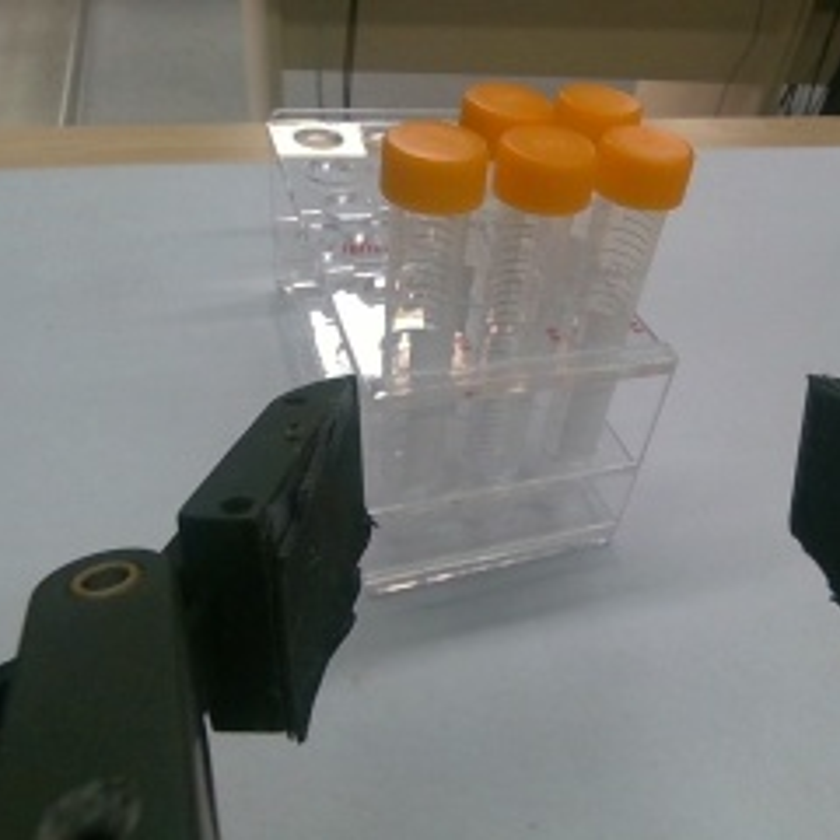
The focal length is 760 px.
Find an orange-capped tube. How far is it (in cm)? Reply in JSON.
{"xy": [593, 106], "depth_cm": 17.5}
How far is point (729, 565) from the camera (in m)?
0.237
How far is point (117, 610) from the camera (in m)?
0.064
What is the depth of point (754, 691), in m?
0.205
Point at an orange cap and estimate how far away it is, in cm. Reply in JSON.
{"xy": [435, 152], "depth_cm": 14.4}
